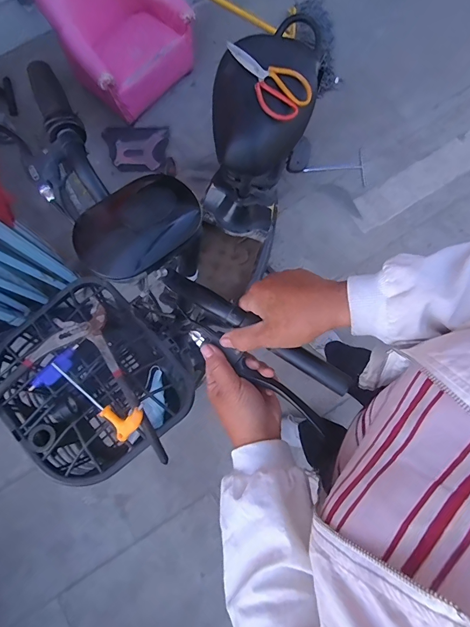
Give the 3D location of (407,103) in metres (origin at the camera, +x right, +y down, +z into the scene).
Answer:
(0.781, -0.951, 1.572)

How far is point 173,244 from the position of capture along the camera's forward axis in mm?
432

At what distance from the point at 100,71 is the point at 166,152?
1.211 feet

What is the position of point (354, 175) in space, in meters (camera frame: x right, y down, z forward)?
(0.527, -0.610, 1.547)

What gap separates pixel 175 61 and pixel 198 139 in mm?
323

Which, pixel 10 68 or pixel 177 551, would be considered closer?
pixel 177 551

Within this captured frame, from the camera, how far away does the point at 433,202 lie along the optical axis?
1.396m

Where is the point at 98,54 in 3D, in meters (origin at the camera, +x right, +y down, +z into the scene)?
(-0.522, -0.994, 1.380)

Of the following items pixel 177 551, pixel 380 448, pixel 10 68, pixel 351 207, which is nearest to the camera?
pixel 380 448

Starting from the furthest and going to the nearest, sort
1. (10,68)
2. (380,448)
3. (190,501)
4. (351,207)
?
(10,68)
(351,207)
(190,501)
(380,448)

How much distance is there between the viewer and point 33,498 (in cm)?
128.2

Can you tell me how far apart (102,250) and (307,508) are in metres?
0.339

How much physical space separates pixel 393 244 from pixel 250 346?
141.3 cm

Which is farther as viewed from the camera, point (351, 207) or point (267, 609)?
point (351, 207)

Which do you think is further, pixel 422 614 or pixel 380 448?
pixel 380 448

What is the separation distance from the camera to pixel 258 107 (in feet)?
2.508

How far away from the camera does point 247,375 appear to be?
1.318ft

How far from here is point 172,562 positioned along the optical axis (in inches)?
42.71

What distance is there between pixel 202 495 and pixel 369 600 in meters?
1.259

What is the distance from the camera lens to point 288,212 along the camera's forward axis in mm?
1491

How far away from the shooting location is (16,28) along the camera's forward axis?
1688 mm

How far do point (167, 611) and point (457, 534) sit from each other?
1.185m

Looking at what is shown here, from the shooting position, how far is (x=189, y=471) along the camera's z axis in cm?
135.7
